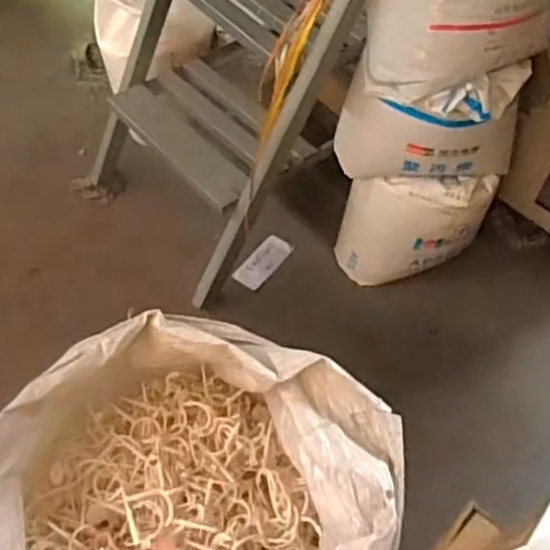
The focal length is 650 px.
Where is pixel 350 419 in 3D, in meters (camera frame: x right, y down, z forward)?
(0.125, 0.240, 1.112)

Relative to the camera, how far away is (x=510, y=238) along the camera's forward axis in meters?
2.046

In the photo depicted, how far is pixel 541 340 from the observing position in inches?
81.54

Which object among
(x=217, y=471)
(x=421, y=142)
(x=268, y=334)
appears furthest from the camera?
(x=268, y=334)

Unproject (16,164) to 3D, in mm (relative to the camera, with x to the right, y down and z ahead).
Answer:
(-794, -340, 1929)

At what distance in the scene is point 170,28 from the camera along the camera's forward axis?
166.1 centimetres

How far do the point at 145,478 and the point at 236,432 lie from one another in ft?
0.640

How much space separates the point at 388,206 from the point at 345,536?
0.868 metres

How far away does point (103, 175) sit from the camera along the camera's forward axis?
190.1cm

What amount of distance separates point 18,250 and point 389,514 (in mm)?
1442

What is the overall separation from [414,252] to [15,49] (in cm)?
150.0

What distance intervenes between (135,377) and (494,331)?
1.177 metres

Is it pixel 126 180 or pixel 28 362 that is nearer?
pixel 28 362

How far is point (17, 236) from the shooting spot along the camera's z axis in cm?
197.4

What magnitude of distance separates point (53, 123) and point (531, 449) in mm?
1743

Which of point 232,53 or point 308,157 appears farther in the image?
point 232,53

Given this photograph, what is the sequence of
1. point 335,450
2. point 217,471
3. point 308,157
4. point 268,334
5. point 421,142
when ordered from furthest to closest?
point 268,334
point 308,157
point 421,142
point 217,471
point 335,450

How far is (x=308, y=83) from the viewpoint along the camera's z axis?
51.10 inches

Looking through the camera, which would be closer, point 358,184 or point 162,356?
point 162,356

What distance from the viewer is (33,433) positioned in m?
1.111

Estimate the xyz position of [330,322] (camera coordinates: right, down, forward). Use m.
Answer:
(0.159, 0.134, 1.901)

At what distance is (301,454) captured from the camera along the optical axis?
1095 millimetres

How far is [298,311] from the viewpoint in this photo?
6.167 ft
